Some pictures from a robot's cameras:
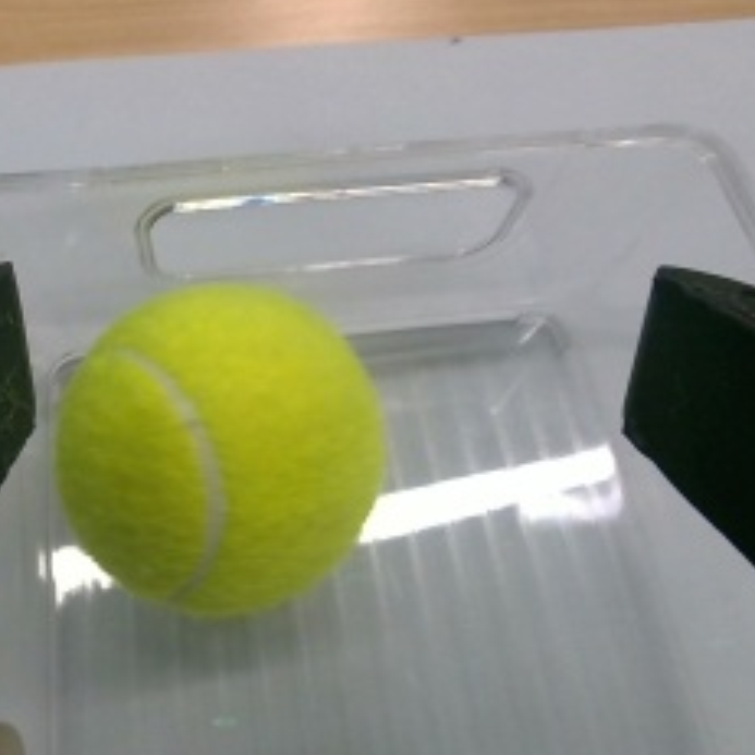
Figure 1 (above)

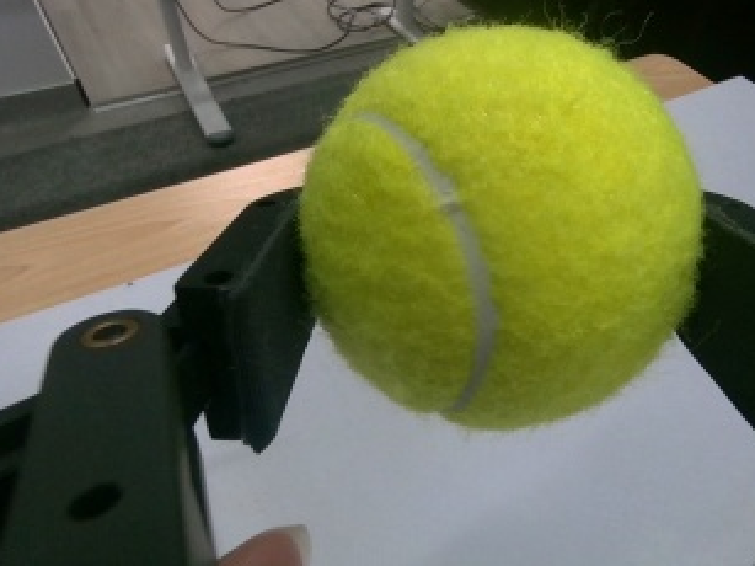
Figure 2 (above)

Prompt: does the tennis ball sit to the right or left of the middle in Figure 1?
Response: left

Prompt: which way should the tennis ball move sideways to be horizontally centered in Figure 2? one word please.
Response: left

